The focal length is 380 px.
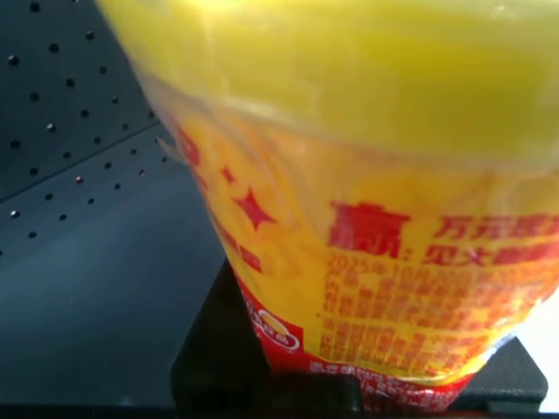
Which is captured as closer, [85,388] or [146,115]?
[85,388]

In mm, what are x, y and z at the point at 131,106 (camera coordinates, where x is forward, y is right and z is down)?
(315, -119, -83)

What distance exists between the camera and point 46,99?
266 millimetres

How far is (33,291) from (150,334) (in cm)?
9.8

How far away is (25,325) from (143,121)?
0.177m

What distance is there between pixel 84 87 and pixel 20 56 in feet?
0.141

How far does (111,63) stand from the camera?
0.286 m

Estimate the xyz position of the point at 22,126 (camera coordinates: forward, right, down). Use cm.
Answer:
(26.4, -17.1, -5.6)

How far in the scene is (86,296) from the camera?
284mm

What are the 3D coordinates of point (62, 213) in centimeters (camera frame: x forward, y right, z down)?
(31.3, -17.3, 0.3)

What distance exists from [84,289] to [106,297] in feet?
0.063

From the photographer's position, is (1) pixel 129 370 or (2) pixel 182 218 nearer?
(1) pixel 129 370

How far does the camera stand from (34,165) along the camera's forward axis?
0.923 feet

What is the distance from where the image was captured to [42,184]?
291 millimetres

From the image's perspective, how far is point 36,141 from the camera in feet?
0.901

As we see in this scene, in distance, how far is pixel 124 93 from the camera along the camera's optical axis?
12.00 inches

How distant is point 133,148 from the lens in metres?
0.335

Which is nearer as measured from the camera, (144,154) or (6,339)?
(6,339)

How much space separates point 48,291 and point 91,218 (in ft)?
0.231

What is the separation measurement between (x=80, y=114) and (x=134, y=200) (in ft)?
0.288

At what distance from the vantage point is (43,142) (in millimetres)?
278
